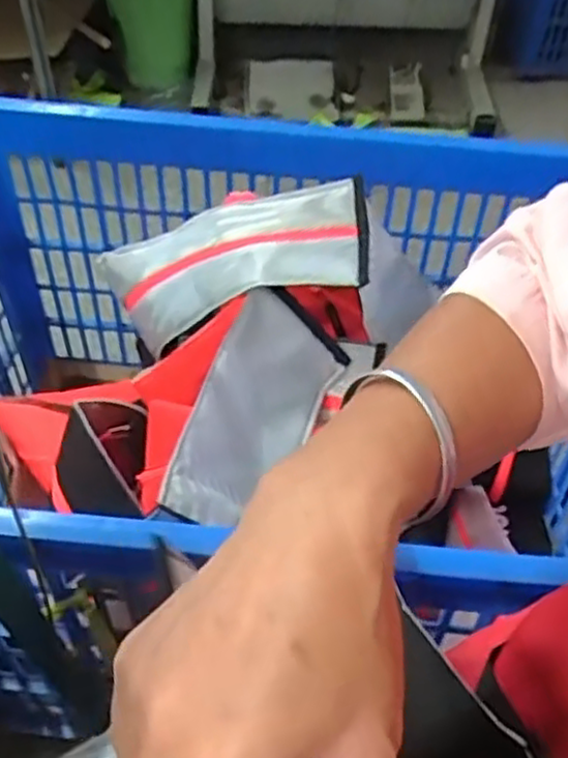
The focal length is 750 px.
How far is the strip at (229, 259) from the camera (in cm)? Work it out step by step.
Opposite edges: (99, 276), (355, 184)
Actual span: about 28.6 cm
Span in pixels = sqrt((355 - 99)^2 + (276 - 184)^2) = 272 px
Depth = focal length * actual span / span in pixels = 750 * 28.6 / 272 = 78.9 cm
